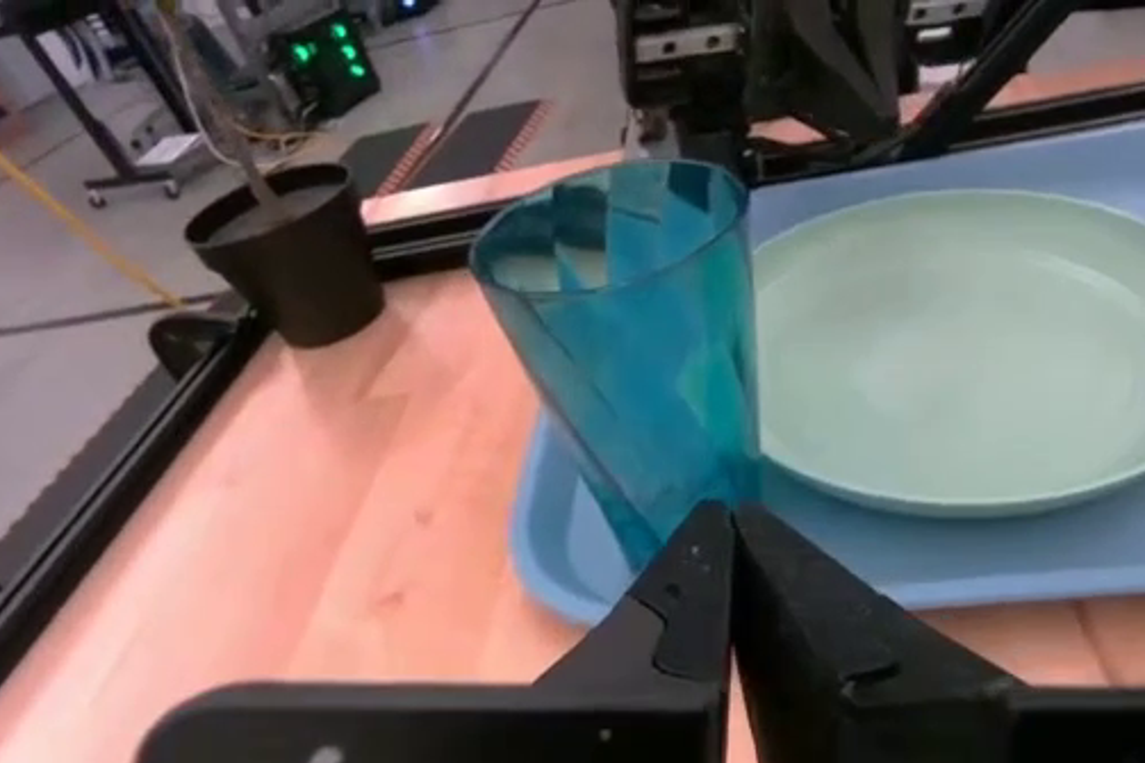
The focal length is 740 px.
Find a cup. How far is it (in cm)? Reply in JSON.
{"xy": [611, 258], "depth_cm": 28.0}
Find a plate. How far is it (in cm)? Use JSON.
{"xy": [1005, 342], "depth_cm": 37.6}
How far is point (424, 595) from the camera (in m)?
0.345
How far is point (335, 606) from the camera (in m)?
0.352
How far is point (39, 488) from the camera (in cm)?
206.4
